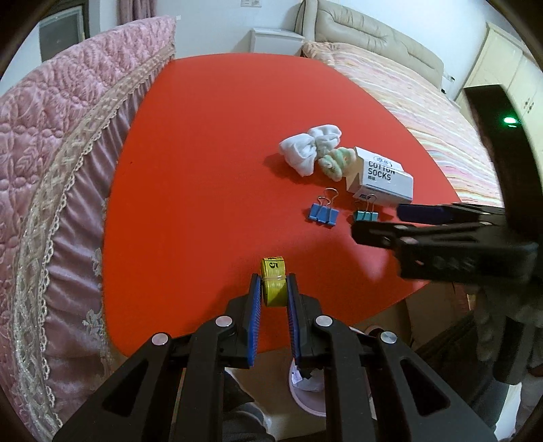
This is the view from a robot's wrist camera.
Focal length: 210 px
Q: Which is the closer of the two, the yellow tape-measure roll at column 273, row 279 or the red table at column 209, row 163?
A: I'd say the yellow tape-measure roll.
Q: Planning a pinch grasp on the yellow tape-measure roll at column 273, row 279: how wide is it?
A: Just about 1.3 cm.
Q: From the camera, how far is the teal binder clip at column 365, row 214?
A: Close to 19.2 cm.
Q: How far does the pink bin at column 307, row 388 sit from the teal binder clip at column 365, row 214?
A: approx 52.7 cm
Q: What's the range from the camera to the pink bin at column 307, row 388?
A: Looks like 45.8 cm.
